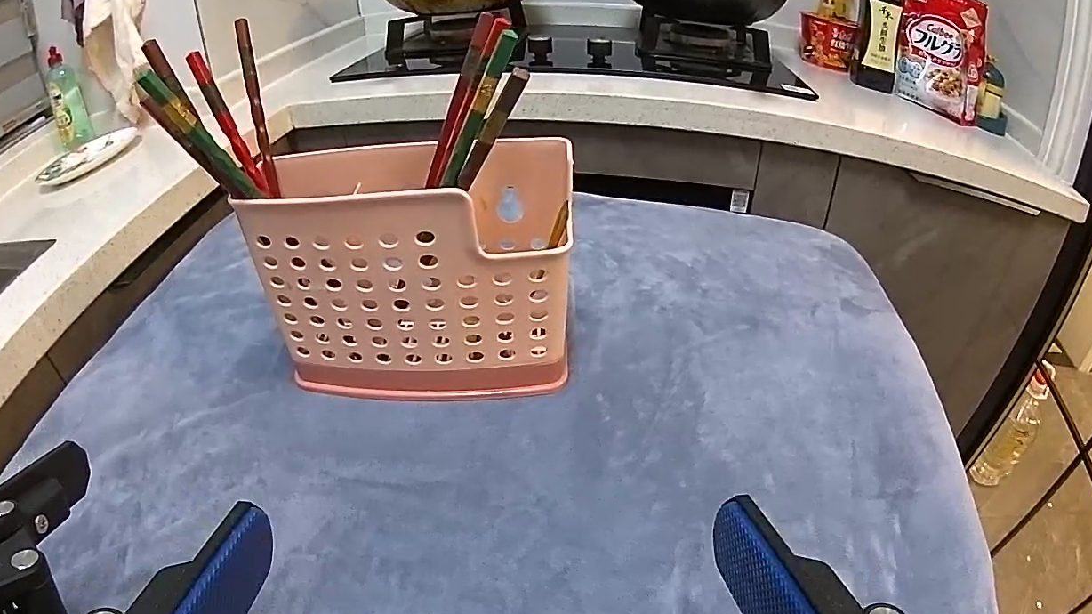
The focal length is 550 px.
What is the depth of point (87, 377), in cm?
38.1
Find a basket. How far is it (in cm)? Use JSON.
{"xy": [399, 292], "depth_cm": 29.7}
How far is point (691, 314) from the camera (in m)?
0.398
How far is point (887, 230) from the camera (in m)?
0.652
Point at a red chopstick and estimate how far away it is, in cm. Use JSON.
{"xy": [488, 27], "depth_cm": 22.2}
